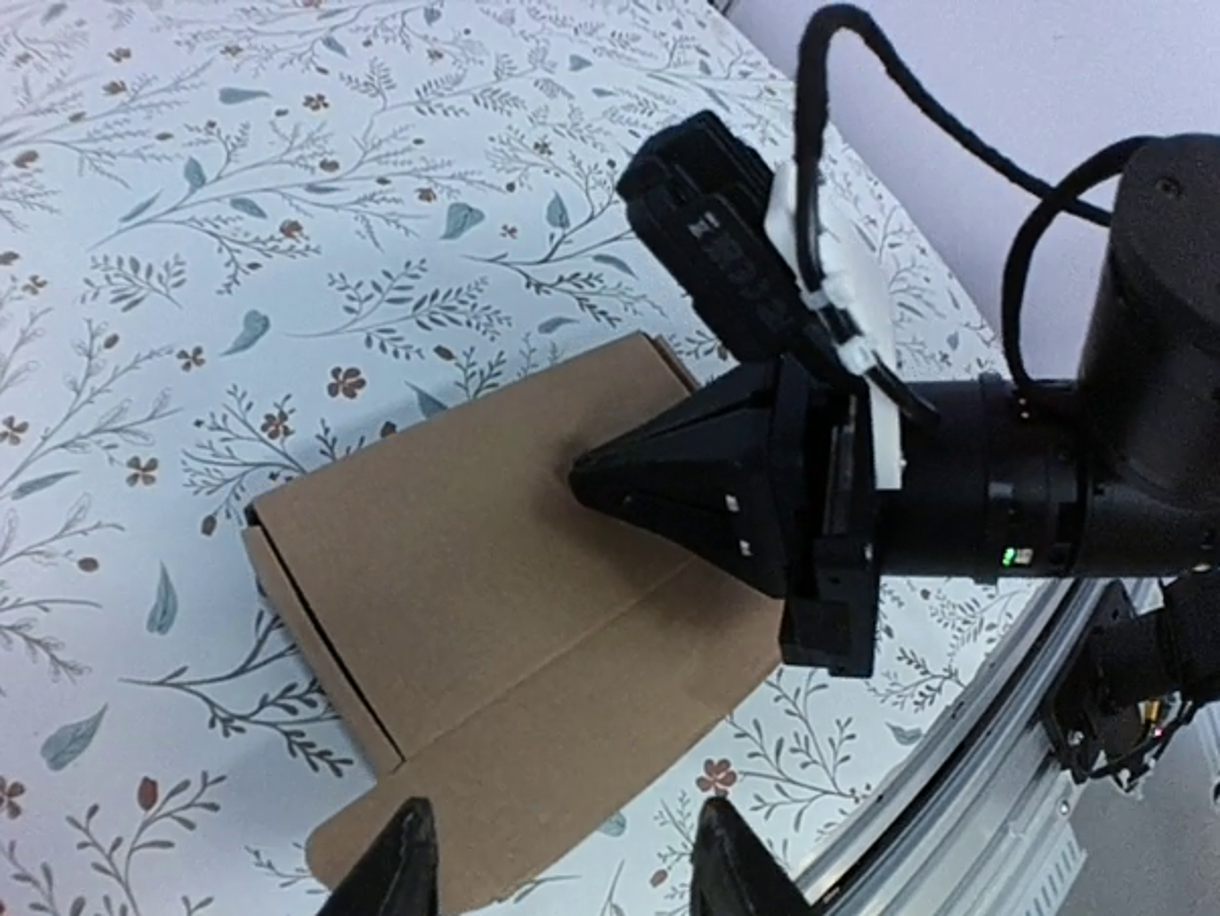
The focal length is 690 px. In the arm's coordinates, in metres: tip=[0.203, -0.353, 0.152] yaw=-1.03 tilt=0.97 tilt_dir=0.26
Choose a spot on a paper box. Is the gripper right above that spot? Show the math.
Paper box: pixel (491, 608)
Going straight down, the gripper lands at: (403, 812)
Error right in the image ~ 0.014 m
Error up in the image ~ 0.064 m
Image right, in the arm's axes = (cos(yaw), sin(yaw)) = (cos(-1.03), sin(-1.03)) = (0.515, -0.857)
Image up, in the arm's axes = (-sin(yaw), cos(yaw)) = (0.857, 0.515)
Move = error right * image right + error up * image up = 0.014 * (0.515, -0.857) + 0.064 * (0.857, 0.515) = (0.062, 0.021) m
Goal = tip + move = (0.203, -0.353) + (0.062, 0.021) = (0.265, -0.332) m
Distance to move = sqrt(0.062**2 + 0.021**2) = 0.065 m
Lined up (within 0.02 m)? 0.065 >= 0.02, so no
